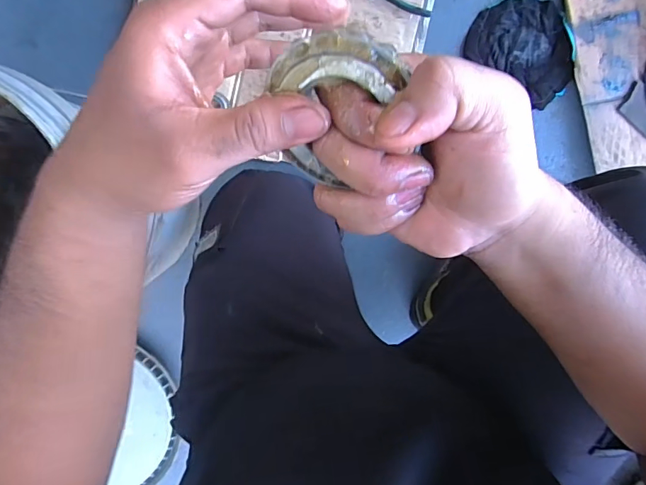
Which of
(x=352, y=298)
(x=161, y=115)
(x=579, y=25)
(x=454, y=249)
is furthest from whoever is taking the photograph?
(x=579, y=25)

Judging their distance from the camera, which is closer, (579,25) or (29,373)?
(29,373)

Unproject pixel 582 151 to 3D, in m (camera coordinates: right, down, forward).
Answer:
(0.455, -0.160, 0.730)

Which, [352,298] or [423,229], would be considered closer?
[423,229]

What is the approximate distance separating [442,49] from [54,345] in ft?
2.304

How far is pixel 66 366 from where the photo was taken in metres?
0.253

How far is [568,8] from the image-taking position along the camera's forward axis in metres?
0.699

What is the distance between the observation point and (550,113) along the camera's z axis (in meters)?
0.741

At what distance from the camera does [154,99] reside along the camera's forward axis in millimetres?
190

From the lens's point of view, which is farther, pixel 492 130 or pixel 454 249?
pixel 454 249

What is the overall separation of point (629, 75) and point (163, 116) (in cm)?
84.1

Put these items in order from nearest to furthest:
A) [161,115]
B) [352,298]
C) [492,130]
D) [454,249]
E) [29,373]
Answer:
[492,130]
[161,115]
[454,249]
[29,373]
[352,298]

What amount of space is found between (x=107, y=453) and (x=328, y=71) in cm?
28.6

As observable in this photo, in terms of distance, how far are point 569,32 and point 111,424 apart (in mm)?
828

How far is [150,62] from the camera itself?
18.9cm

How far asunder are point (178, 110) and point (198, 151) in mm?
22

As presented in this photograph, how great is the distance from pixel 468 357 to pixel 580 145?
520 mm

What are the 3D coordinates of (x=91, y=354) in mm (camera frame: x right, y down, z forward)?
(-120, 57, 260)

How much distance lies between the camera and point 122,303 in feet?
0.877

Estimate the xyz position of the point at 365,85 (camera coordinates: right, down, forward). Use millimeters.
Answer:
(18, -63, 175)

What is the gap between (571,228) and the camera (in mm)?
209

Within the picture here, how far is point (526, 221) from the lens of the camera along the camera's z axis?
0.204 meters

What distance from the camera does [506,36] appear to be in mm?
712
